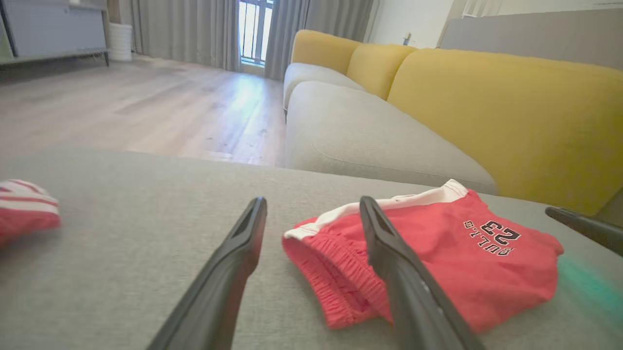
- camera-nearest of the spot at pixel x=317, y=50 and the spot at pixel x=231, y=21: The spot at pixel x=317, y=50
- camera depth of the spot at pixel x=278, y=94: 2.56 m
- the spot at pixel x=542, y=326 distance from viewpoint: 0.19 m
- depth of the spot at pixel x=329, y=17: 3.06 m
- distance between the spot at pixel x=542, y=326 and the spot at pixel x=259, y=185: 0.32 m
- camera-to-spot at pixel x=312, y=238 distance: 0.18 m
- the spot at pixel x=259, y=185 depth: 0.31 m
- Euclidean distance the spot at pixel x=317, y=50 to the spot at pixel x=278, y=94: 0.60 m
